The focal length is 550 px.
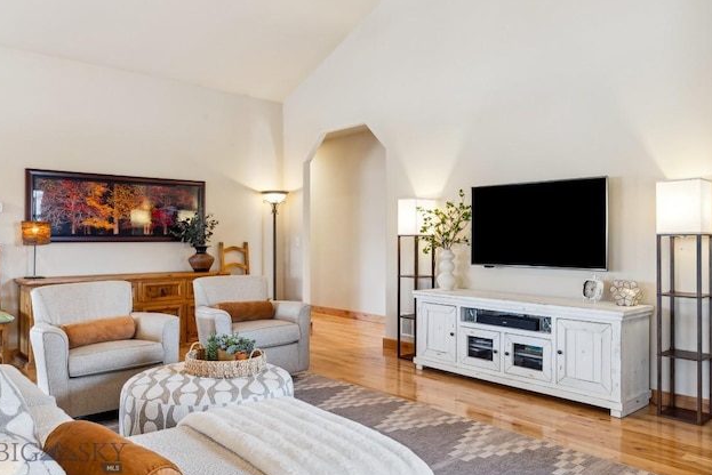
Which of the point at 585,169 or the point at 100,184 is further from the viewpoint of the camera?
the point at 100,184

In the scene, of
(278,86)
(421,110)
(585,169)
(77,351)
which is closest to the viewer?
(77,351)

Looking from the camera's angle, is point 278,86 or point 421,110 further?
point 278,86

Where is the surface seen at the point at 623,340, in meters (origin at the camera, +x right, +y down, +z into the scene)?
(1.79, 0.69, 3.71)

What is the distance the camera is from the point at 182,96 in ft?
21.1

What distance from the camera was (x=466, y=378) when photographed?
4693mm

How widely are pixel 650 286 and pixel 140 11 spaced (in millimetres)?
4927

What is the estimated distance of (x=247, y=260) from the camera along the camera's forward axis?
6.96m

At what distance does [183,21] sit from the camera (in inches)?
213

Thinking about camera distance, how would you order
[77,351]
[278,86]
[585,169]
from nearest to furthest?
[77,351], [585,169], [278,86]

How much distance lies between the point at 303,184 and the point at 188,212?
1.49 meters

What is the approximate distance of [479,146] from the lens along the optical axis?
5087 mm

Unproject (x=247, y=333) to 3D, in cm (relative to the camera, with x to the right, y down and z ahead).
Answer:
(-85, 75, 432)

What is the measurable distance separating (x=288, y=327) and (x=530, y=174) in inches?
94.9

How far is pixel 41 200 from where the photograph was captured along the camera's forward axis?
5360 millimetres

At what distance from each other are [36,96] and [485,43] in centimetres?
429

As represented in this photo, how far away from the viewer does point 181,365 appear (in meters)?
3.37

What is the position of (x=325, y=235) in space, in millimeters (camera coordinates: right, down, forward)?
(-480, -26, 8615)

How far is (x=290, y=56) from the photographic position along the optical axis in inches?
253

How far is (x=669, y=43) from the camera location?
389 centimetres

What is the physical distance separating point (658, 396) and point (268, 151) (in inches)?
205

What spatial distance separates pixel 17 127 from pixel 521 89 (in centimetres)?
465
